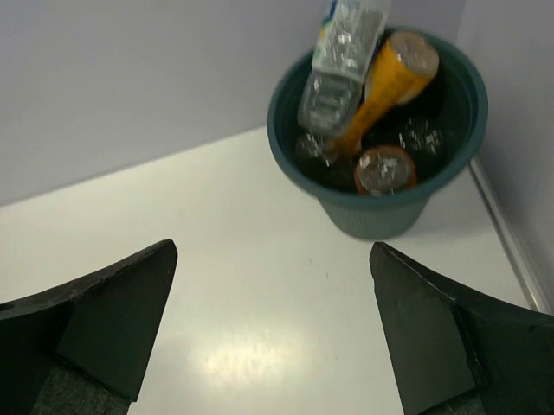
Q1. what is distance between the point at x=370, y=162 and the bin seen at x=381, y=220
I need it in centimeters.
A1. 8.4 centimeters.

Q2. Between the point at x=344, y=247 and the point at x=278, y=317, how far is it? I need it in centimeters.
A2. 15.7 centimeters.

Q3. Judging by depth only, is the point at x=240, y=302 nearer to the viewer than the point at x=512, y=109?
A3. No.

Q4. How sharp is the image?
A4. Somewhat blurry and soft

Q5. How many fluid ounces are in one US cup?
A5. 8 fluid ounces

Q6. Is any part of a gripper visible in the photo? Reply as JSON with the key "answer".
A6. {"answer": "yes"}

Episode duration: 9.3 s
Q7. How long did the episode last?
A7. The episode lasted 9.3 seconds.

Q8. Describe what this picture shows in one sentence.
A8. A dark green bin holding a clear plastic bottle, an orange-yellow object and other items stands on a pale surface near a wall, with two dark gripper fingers in the foreground.

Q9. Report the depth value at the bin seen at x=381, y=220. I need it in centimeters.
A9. 43.9 centimeters.

